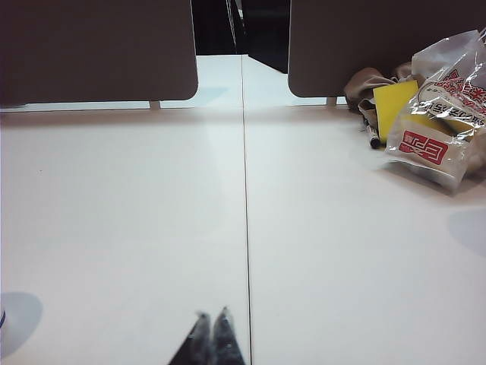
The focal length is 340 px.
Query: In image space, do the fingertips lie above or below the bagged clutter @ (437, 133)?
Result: Below
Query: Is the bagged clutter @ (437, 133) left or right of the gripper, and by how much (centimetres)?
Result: Right: 24 centimeters
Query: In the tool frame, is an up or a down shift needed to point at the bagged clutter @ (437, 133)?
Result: Down
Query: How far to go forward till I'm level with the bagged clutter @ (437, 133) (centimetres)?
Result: 35 centimeters
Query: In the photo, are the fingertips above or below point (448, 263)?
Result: Below
